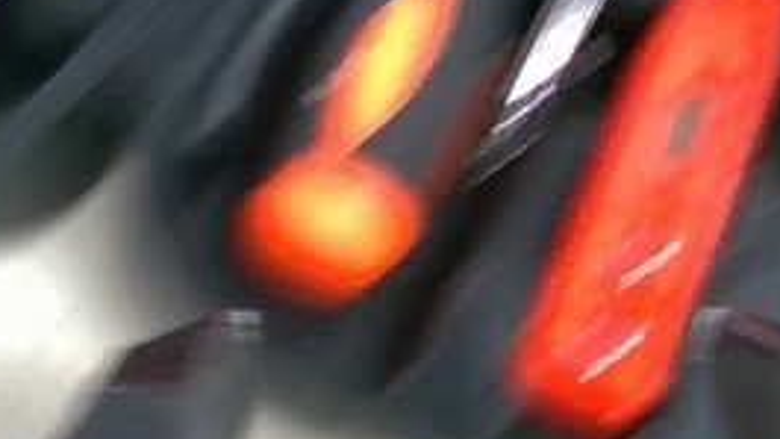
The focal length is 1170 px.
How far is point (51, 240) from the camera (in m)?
0.165
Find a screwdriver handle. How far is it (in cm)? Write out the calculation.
Position in the image: (407, 66)
Endpoints: (333, 21), (488, 99)
Size in pixels = sqrt((488 - 333)^2 + (99 - 21)^2) = 174 px
Real size: about 2.5 cm
Depth = focal length * real size / size in pixels = 1170 * 2.5 / 174 = 16.8 cm
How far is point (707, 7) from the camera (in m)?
0.169
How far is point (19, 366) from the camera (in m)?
0.156
